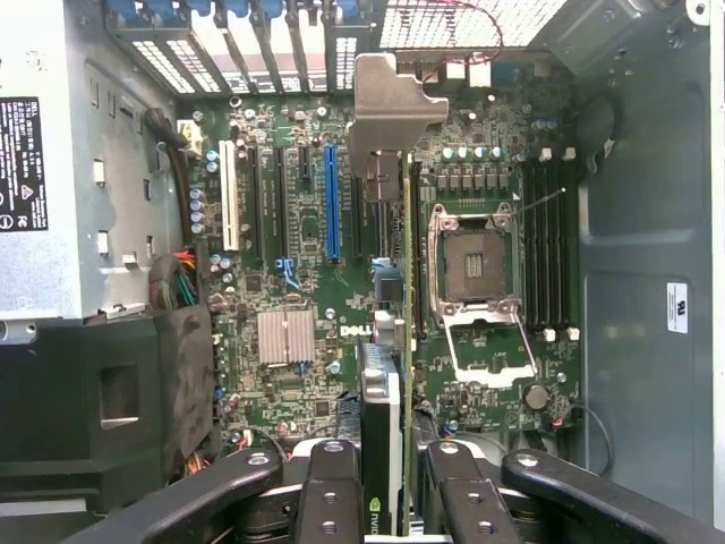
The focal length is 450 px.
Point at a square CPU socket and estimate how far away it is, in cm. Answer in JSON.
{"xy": [474, 254], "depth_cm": 37.2}
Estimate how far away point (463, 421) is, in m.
0.378
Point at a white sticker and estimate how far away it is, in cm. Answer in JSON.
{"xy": [677, 311], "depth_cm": 26.9}
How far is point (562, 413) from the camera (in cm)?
37.7
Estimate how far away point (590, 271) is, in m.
0.364
